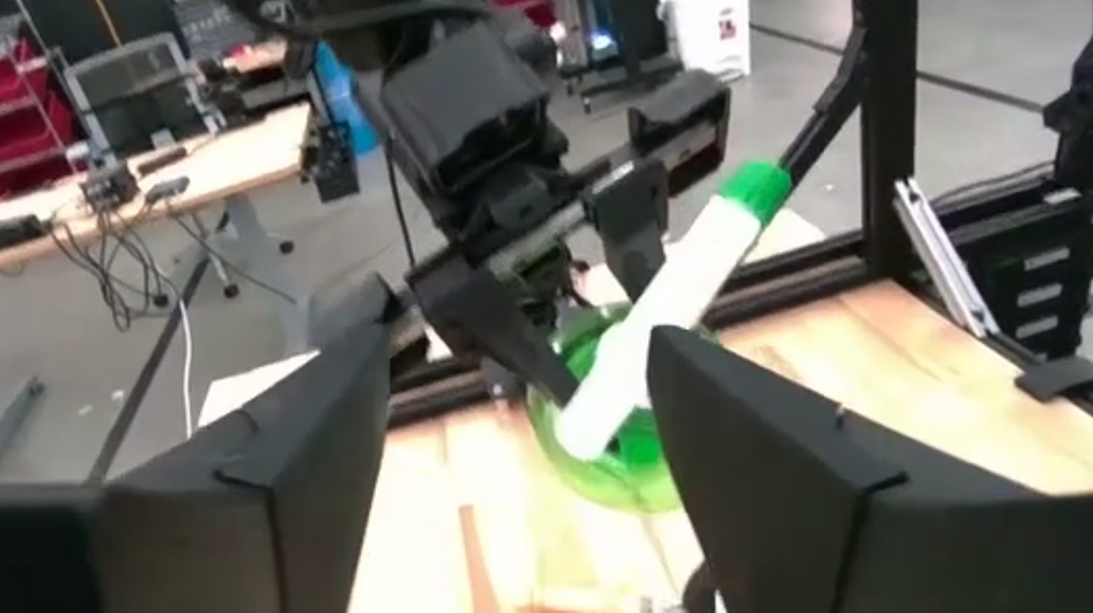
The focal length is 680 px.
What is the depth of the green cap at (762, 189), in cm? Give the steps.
Real size ~ 1.4 cm
Opposite edges: (736, 171), (782, 204)
Size in pixels = sqrt((782 - 736)**2 + (204 - 171)**2) = 57 px
Distance = focal length * real size / size in pixels = 680 * 1.4 / 57 = 16.7 cm
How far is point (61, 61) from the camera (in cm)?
474.0
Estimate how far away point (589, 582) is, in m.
0.483
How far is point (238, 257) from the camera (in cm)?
323.1
